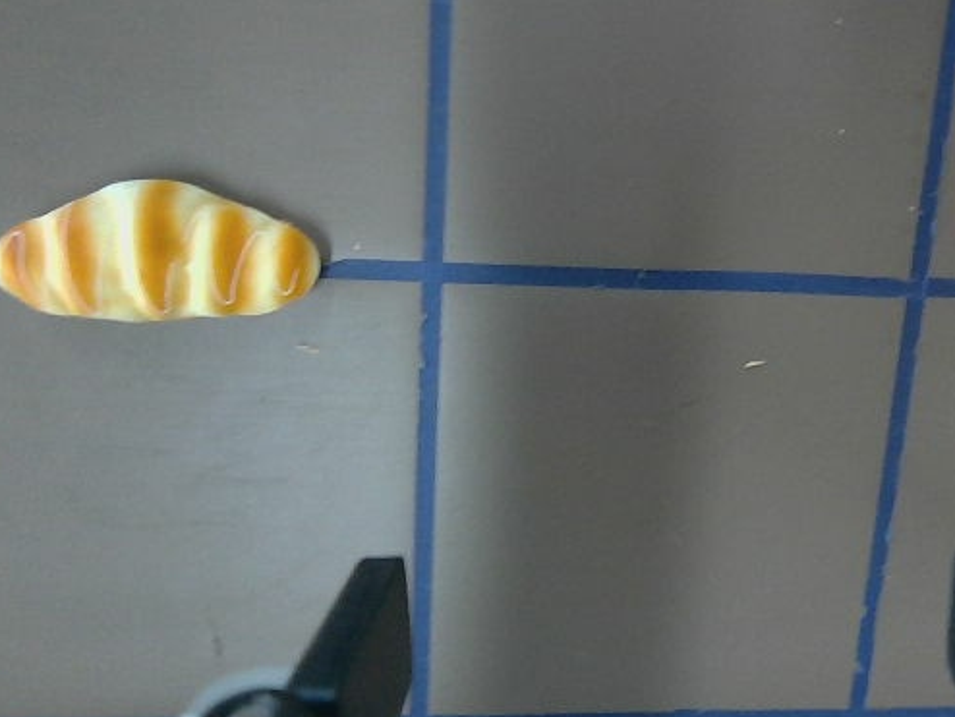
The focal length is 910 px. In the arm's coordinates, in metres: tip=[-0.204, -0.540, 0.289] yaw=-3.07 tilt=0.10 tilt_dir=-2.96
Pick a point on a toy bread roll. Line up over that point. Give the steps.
Toy bread roll: at (140, 250)
Spot straight below the gripper: (591, 326)
Gap right in the picture ≈ -0.189 m
Gap up in the picture ≈ 0.045 m
Picture right, in the arm's axes = (cos(yaw), sin(yaw)) = (cos(-3.07), sin(-3.07)) = (-0.997, -0.072)
Picture up, in the arm's axes = (-sin(yaw), cos(yaw)) = (0.072, -0.997)
Move = gap right × picture right + gap up × picture up = -0.189 × (-0.997, -0.072) + 0.045 × (0.072, -0.997) = (0.192, -0.031) m
Target = tip + move = (-0.204, -0.540) + (0.192, -0.031) = (-0.012, -0.571) m
Distance to move = √(0.192² + (-0.031)²) = 0.194 m
Lined up before the move (within 0.02 m)? 0.194 ≥ 0.02, so no
